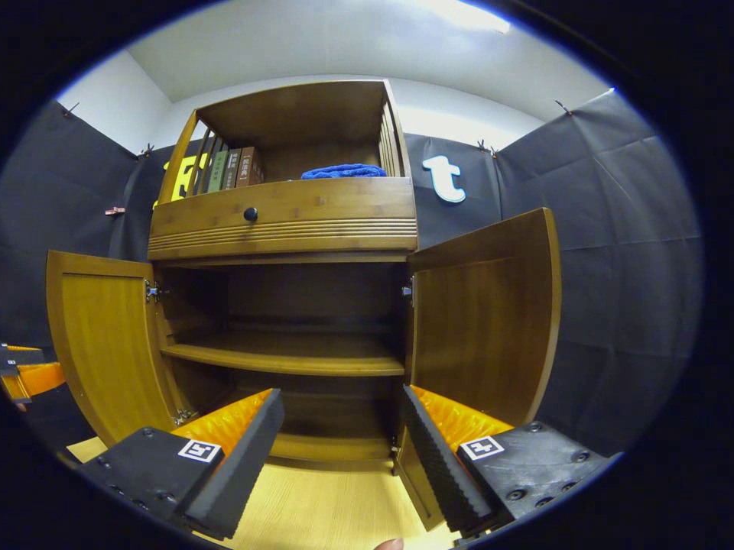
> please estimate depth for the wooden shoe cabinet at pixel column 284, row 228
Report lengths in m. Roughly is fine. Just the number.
0.41
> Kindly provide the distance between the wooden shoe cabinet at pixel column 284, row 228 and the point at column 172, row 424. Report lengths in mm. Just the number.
621
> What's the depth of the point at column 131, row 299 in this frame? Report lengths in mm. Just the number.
322
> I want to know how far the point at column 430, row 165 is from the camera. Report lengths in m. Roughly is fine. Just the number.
1.10
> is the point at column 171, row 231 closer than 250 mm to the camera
No.
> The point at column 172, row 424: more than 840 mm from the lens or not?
No.
